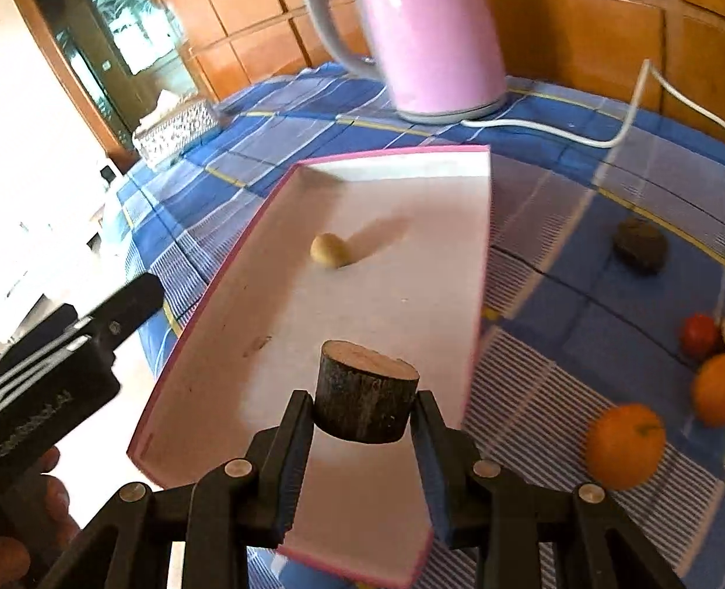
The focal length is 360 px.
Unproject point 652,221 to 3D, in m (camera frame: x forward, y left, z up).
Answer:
(0.209, -0.227, 0.059)

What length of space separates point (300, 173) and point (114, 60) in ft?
14.430

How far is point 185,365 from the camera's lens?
0.754ft

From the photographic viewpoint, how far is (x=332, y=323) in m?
0.234

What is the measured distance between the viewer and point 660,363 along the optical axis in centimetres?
15.3

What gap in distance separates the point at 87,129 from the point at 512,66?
2.681 meters

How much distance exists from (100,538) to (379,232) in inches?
10.22

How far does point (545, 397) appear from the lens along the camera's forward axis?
0.547 ft

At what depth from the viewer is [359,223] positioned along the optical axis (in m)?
0.291

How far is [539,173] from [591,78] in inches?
9.80

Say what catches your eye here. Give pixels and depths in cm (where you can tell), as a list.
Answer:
- pink-rimmed white tray [416, 270]: 24.1 cm
- dark cylindrical chunk [366, 393]: 10.4 cm
- red fruit [700, 334]
- small yellow fruit [329, 249]: 25.3 cm

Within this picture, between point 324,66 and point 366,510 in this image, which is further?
point 324,66

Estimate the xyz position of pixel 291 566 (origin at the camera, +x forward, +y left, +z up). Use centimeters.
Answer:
(15.2, 3.9, -14.8)

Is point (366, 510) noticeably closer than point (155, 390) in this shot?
Yes

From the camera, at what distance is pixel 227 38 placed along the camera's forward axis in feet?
2.890

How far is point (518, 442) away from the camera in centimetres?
15.6

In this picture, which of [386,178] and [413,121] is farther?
[413,121]

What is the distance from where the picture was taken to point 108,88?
2.792 meters
